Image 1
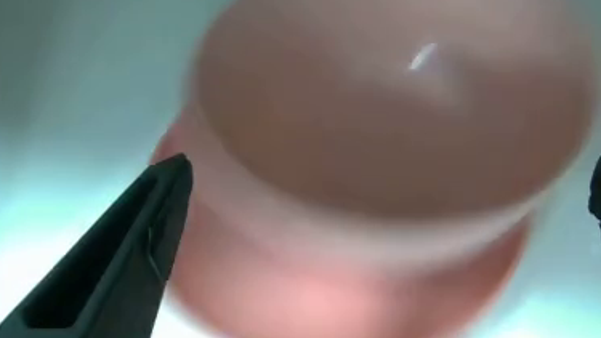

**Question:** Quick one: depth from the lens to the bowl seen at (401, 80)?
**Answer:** 23.4 cm.

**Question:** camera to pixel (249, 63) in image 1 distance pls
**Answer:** 21.2 cm.

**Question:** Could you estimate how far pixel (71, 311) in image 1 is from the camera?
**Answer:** 8.6 cm.

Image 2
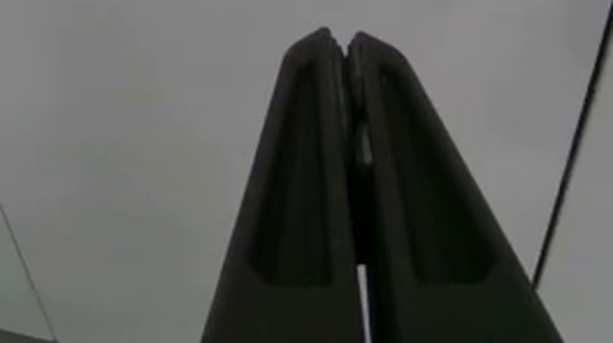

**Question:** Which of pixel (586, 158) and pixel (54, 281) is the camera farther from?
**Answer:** Pixel (54, 281).

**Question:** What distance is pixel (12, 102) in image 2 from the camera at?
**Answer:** 50.0 cm.

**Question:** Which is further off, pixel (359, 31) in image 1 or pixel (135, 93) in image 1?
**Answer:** Pixel (135, 93) in image 1.

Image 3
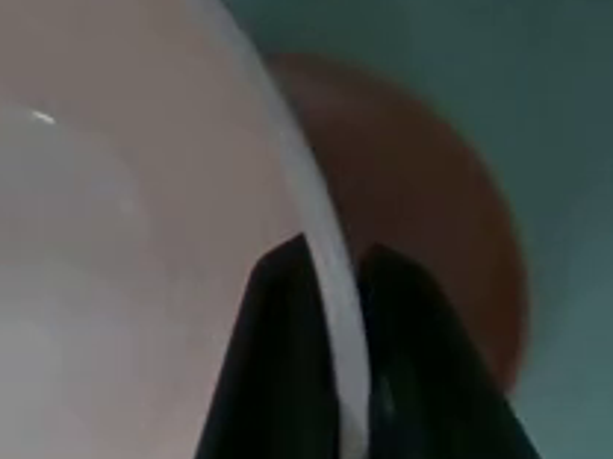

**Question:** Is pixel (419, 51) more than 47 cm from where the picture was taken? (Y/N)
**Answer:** N.

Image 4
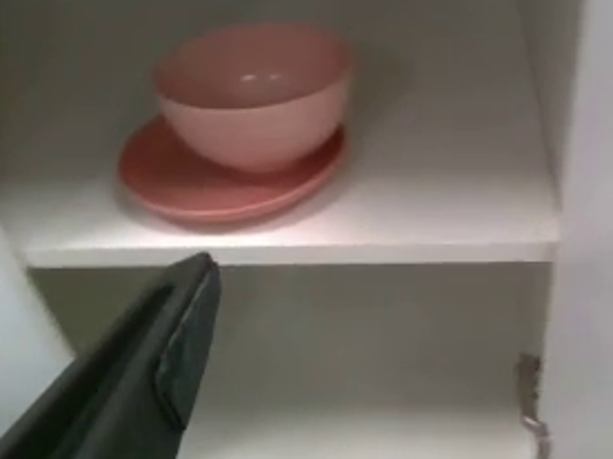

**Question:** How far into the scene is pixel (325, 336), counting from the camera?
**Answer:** 78.3 cm.

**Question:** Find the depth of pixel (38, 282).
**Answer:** 66.1 cm.

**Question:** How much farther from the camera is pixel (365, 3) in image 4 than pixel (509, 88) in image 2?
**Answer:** 34.2 cm.

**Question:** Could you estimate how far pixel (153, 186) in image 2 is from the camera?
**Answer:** 53.1 cm.

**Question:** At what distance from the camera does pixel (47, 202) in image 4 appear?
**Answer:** 57.4 cm.

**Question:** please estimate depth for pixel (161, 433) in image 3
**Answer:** 16.3 cm.

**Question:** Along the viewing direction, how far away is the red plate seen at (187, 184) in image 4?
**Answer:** 54.0 cm.

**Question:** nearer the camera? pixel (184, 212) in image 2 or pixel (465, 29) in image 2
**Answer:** Pixel (465, 29) in image 2.

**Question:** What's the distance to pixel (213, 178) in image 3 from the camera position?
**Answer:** 14.4 cm.

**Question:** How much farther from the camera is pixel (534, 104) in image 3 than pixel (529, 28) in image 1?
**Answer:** 7.9 cm.

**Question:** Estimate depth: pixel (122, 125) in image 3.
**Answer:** 15.2 cm.

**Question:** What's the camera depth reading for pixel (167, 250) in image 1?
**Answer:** 11.0 cm.

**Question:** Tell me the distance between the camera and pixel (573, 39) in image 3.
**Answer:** 29.0 cm.

